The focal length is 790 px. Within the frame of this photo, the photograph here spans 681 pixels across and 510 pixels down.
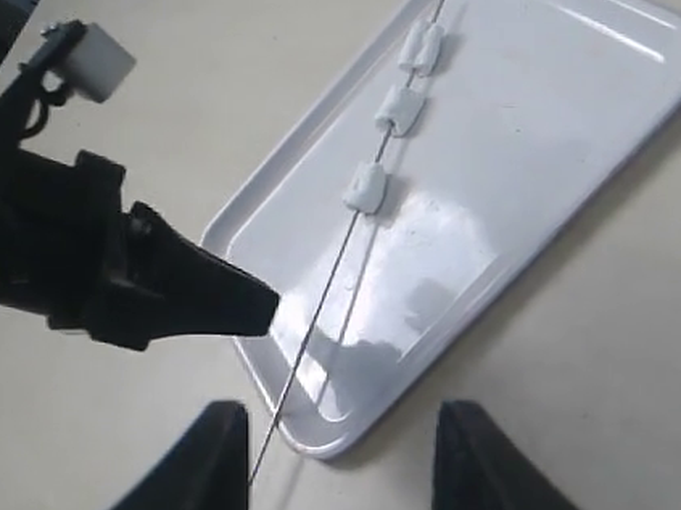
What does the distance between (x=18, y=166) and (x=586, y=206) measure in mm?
222

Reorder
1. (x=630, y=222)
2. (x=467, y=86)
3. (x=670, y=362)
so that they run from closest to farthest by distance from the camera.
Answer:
(x=670, y=362), (x=630, y=222), (x=467, y=86)

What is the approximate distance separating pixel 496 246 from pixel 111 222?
0.168m

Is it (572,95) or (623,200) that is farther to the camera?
(572,95)

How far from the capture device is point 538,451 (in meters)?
0.304

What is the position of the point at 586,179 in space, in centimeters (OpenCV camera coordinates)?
(10.5, -3.2, 33.8)

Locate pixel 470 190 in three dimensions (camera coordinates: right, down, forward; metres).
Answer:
(0.063, -0.031, 0.379)

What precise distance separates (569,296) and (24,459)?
0.379m

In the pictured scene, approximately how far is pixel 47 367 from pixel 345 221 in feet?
0.864

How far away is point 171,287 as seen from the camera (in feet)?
0.949

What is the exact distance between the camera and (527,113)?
1.238ft

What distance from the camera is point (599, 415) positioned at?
29.5 cm

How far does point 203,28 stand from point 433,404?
0.407 m

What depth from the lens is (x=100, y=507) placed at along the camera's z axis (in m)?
0.455

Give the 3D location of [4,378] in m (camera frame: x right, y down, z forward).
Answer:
(-0.247, 0.091, 0.590)

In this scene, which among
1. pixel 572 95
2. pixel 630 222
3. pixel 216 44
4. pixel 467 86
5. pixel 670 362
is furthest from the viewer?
pixel 216 44

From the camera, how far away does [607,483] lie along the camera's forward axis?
0.283m

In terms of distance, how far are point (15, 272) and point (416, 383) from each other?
17.4cm

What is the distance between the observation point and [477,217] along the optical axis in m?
0.369

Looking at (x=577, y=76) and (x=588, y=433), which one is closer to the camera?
(x=588, y=433)

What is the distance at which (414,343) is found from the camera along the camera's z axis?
1.180 feet

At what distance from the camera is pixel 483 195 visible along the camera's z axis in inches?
14.65

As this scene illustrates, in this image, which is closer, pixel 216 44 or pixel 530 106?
pixel 530 106
